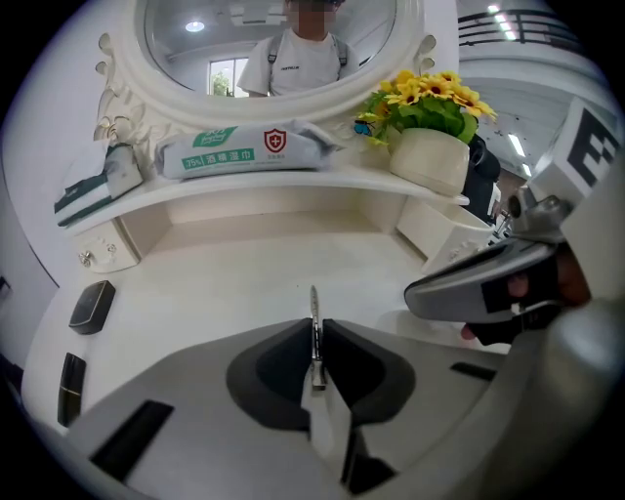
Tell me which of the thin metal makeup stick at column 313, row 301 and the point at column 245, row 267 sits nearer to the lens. thin metal makeup stick at column 313, row 301
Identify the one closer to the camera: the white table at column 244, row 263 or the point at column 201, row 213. white table at column 244, row 263
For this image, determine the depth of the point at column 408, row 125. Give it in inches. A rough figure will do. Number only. 6
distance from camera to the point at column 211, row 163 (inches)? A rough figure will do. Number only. 4
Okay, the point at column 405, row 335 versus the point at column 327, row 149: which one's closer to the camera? point at column 405, row 335
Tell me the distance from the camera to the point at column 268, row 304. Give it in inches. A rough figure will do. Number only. 5
